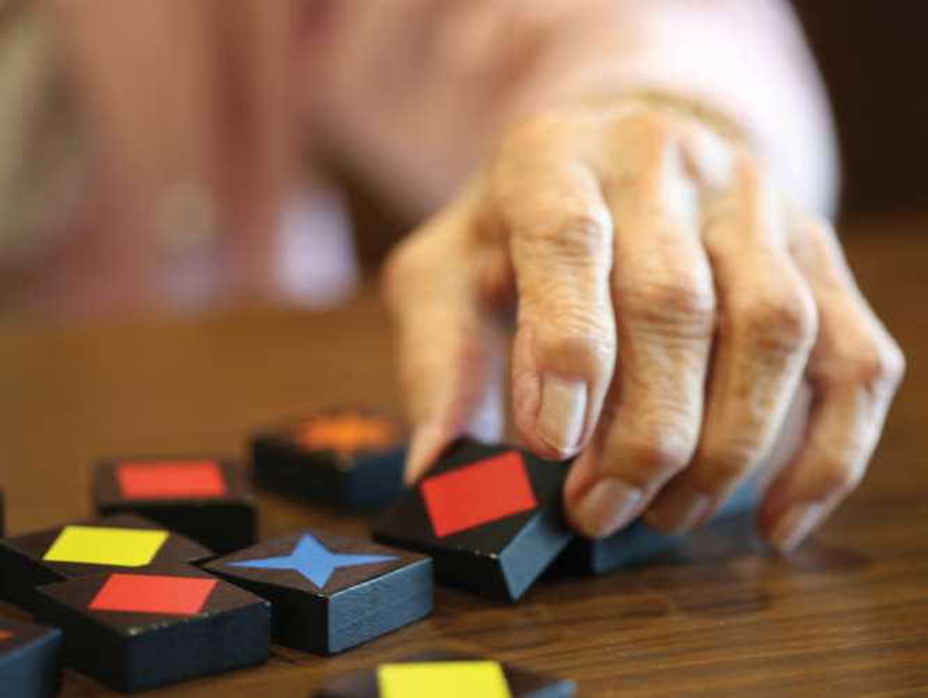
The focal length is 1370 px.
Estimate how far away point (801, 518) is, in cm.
22.5
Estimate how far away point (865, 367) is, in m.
0.226
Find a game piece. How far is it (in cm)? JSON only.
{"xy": [155, 624], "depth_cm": 17.3}
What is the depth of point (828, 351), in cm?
23.0
